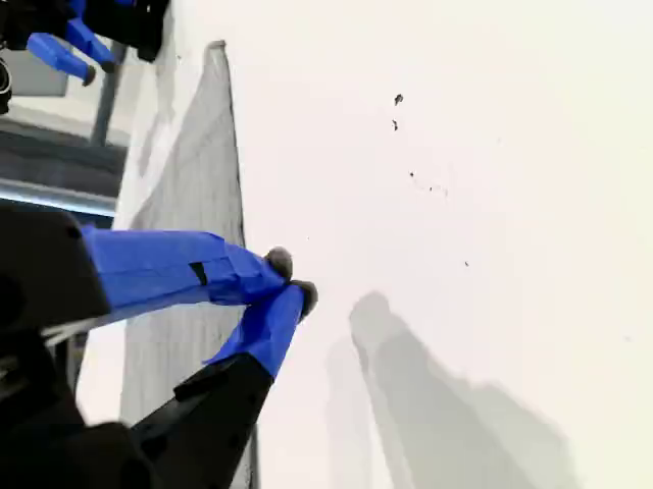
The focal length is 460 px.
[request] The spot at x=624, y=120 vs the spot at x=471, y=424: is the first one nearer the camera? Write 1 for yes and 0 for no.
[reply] 1
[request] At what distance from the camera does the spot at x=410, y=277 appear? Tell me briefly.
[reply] The estimated depth of the spot at x=410, y=277 from the camera is 13.7 centimeters.
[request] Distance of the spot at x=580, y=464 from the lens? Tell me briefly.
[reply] From where the picture was taken, the spot at x=580, y=464 is about 9.0 centimeters away.
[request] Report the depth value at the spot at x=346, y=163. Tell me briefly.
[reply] The camera sees the spot at x=346, y=163 at a depth of 17.4 centimeters.
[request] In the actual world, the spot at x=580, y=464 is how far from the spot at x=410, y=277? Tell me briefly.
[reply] The spot at x=580, y=464 and the spot at x=410, y=277 sit about 6.2 centimeters from each other.
